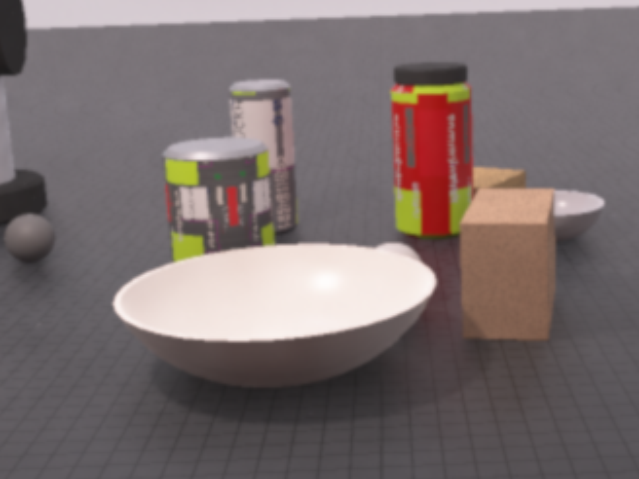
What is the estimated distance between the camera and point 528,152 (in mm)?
1279

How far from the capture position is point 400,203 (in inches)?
35.55

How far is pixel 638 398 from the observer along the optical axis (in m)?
0.552

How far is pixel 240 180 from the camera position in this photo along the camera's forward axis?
73.0 centimetres

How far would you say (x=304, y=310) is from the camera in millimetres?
697

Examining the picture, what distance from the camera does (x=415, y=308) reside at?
0.583m

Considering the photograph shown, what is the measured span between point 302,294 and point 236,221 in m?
0.074

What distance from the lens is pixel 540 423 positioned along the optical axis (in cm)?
53.1

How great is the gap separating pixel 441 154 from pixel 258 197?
0.651 feet

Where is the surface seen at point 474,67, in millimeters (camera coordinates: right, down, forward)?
(355, -396, 2386)

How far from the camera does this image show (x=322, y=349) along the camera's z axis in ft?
1.808

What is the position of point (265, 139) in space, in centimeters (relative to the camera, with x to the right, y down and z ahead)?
(-4.6, -8.7, 91.8)

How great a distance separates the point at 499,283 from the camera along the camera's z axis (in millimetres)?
642

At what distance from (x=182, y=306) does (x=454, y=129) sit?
30.8cm

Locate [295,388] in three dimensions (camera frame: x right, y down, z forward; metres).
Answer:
(-0.013, 0.084, 0.598)
